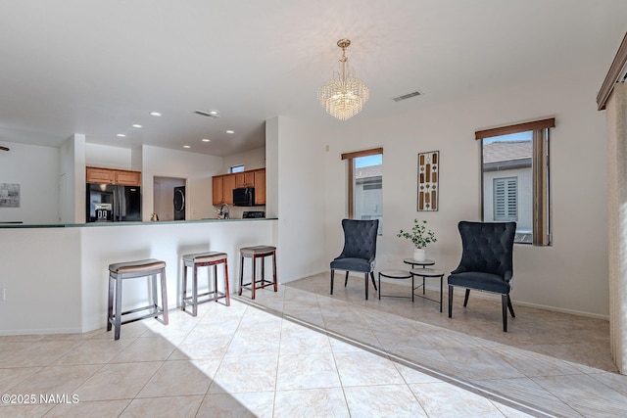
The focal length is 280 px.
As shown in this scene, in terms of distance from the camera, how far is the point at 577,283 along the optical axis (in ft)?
10.1

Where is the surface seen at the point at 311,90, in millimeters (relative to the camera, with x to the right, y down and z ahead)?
(-31, -1486, 3539)

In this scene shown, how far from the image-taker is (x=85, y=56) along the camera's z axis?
2.66 metres

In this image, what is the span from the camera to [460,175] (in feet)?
12.8

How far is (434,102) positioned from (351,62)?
1732 millimetres

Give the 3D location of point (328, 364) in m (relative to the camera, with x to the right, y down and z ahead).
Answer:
(0.12, 1.18, 2.14)

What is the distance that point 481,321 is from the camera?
2.95m

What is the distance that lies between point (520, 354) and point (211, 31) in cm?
364

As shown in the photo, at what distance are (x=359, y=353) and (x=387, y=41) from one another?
8.80 feet

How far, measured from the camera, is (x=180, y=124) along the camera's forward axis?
4.80 m

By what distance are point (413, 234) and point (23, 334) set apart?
460cm

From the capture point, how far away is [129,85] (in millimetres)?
3311

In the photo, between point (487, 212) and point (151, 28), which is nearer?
point (151, 28)

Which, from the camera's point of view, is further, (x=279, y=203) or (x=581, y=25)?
(x=279, y=203)

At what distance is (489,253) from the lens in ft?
10.6

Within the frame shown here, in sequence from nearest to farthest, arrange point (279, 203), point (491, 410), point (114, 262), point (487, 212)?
point (491, 410)
point (114, 262)
point (487, 212)
point (279, 203)

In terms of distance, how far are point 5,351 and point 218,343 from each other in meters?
1.75

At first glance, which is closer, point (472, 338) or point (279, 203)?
point (472, 338)

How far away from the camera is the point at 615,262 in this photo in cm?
206

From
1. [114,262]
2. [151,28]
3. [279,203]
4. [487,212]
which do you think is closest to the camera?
[151,28]

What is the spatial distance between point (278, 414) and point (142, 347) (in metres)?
1.52

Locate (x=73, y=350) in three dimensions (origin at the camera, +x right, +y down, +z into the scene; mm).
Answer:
(-2020, 1198, 2381)

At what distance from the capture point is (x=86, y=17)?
2125mm
